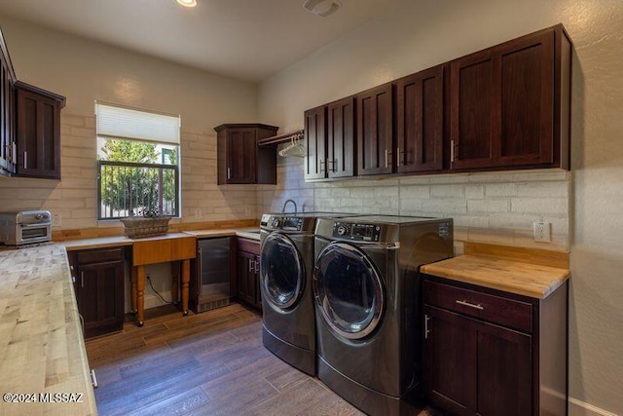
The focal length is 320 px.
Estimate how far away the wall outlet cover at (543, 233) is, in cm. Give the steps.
Opposite edges: (542, 221), (542, 242)
Actual size ≈ 12.7 cm
Apparent size = 242 - 221 = 21 px
Distance = focal length · actual size / apparent size = 320 · 12.7 / 21 = 193.5 cm
